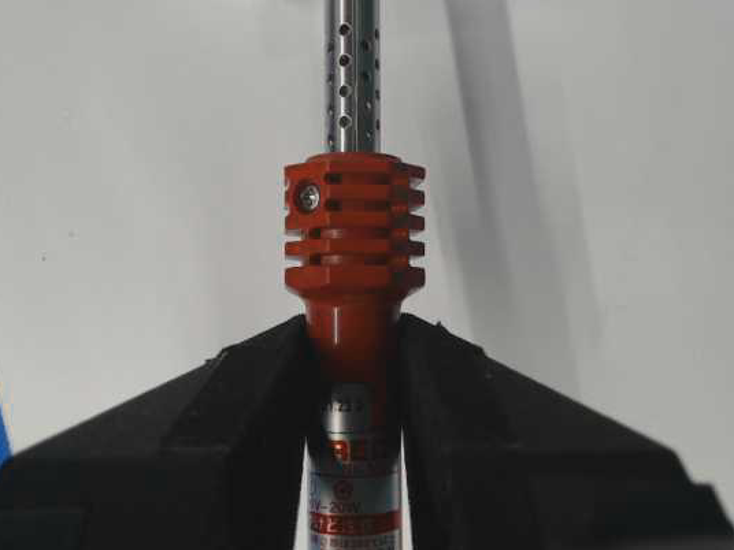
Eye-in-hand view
> What's the camera depth reading for the slim soldering iron at (352, 238), in cm? Round it. Say it as you would aloud.
Fourteen centimetres.
> How much distance separates the camera from point (549, 155), in cm? Round it. Say it as you would aloud.
Twenty centimetres.
> For this image, determine the depth of point (145, 520). Use cm. Round it. Say it as you would aloud.
Seven centimetres.
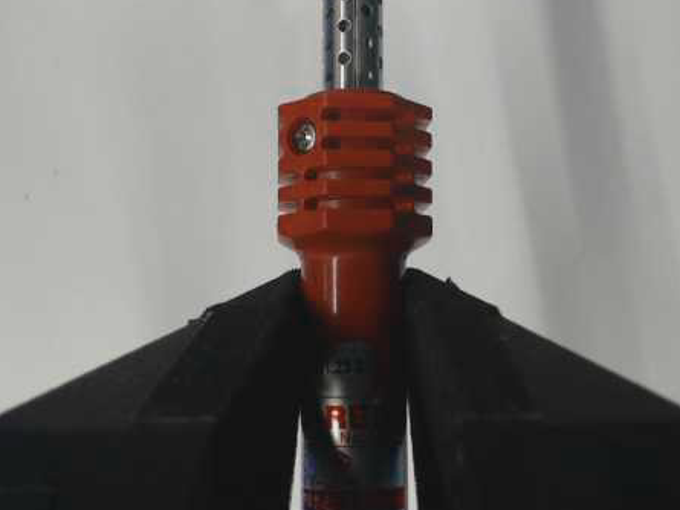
> What's the camera depth reading for point (182, 116), in cm? Round it. Say it as you would aloud.
Twenty-three centimetres.
> How much distance separates the camera from the soldering iron at (352, 191), in cm? Round it. Say it as you would aloud.
Fourteen centimetres.
> For this image, determine the depth of point (188, 153). Use cm. Round it. Say it as you would aloud.
Twenty-three centimetres.
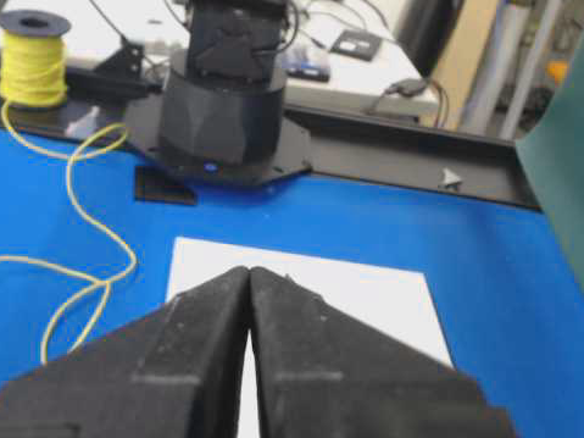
> What's the camera depth reading for point (237, 1), in cm? Round it. Say it as you would aloud.
Sixty-two centimetres.
> How much distance separates the camera from the yellow solder spool at (34, 60), in cm? Round it. Say it as you would aloud.
Seventy-nine centimetres.
> For this image, determine the depth of point (345, 71). Use cm. Round it. Say it as you would aloud.
One hundred thirteen centimetres.
